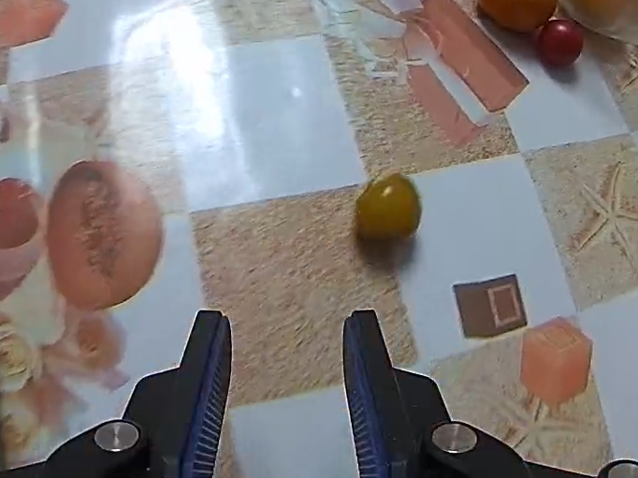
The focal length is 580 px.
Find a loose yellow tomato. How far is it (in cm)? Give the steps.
Pixel: (386, 207)
Edges: (387, 175), (387, 242)
Size in the image = 242 - 175 = 67 px
Real size: about 2.2 cm
Depth = focal length * real size / size in the image = 580 * 2.2 / 67 = 19.0 cm
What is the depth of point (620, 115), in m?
0.226
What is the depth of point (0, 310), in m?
0.172
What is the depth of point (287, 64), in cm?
21.9
